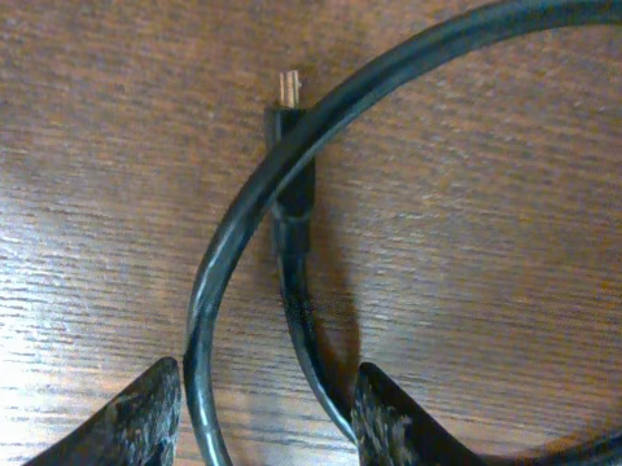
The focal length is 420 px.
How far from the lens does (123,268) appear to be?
0.300ft

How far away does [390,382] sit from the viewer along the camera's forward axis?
8.3cm

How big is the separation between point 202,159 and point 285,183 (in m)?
0.019

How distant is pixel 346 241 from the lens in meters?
0.094

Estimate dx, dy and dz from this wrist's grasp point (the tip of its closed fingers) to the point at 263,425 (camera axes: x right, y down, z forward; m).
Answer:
(-0.003, 0.015, 0.011)

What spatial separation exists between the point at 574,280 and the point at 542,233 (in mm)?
15

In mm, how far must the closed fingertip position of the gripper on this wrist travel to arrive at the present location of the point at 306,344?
11

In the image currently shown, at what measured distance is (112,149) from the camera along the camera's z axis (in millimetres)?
84

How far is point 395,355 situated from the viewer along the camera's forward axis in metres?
0.103

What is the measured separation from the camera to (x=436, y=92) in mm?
87

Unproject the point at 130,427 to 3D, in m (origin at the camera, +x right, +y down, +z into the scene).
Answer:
(-0.028, 0.030, 0.062)

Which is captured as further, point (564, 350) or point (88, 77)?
point (564, 350)

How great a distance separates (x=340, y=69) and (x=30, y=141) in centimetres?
6.5

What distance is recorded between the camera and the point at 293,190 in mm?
85

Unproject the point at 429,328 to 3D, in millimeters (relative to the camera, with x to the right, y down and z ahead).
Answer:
(28, 23, 102)

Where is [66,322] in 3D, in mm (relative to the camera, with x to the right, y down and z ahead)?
(-57, 21, 94)

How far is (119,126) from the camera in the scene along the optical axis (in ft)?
0.273

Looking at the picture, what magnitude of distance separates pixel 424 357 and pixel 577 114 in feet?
0.206

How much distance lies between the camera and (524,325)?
0.104 m

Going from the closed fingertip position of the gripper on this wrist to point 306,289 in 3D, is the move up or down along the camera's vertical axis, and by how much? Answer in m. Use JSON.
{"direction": "up", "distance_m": 0.021}

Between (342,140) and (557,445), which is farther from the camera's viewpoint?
(557,445)

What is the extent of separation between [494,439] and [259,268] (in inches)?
3.02

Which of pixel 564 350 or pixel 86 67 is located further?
pixel 564 350

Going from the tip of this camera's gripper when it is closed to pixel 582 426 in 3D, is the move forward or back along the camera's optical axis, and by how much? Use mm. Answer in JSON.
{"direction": "forward", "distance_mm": 18}

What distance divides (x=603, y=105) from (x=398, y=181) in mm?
44
